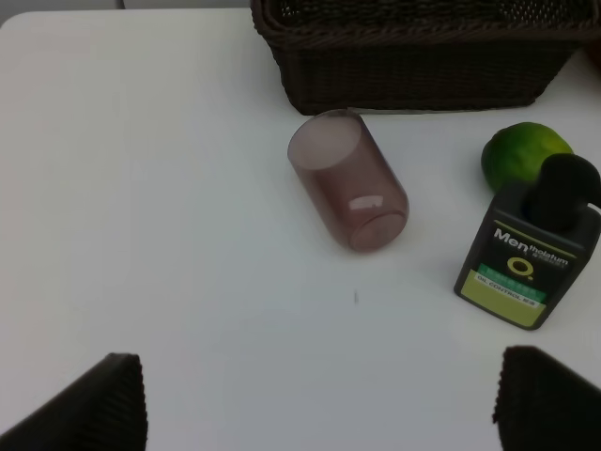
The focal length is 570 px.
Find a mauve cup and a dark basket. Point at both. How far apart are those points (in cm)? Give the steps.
Mauve cup: at (347, 184), depth ≈ 40.8 cm
Dark basket: at (423, 71), depth ≈ 48.7 cm
Offset in the image plane ≈ 12.3 cm
Depth offset = 48.7 − 40.8 = 7.9 cm
Total distance = √(offset in the image plane² + depth offset²) = √(12.3² + 7.9²) = 14.6 cm
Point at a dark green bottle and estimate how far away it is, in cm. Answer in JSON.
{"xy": [527, 269], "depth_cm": 35.2}
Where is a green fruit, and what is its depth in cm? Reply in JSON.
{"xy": [521, 151], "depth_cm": 44.1}
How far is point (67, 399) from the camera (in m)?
0.098
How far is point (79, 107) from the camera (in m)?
0.532
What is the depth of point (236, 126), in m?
0.523
